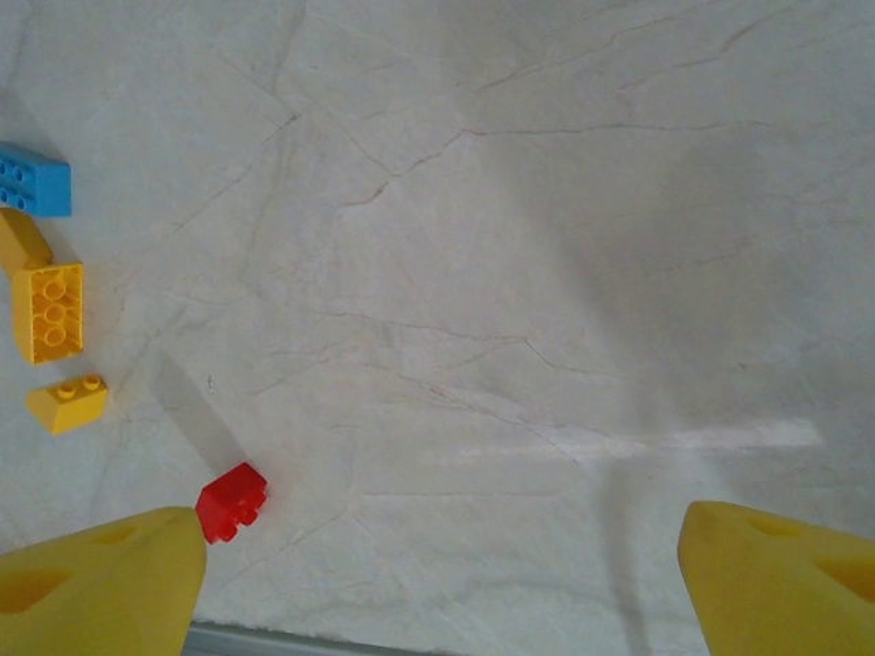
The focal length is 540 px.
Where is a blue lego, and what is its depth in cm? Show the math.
Position in the image: (34, 181)
Edge pixels: (35, 153), (35, 216)
Span in the image = 216 − 153 = 63 px
True span ≈ 3.7 cm
Depth = focal length × true span ÷ span in the image = 540 × 3.7 ÷ 63 = 31.7 cm
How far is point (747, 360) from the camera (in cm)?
18.5
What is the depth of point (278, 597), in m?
0.33
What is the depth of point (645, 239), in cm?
19.0
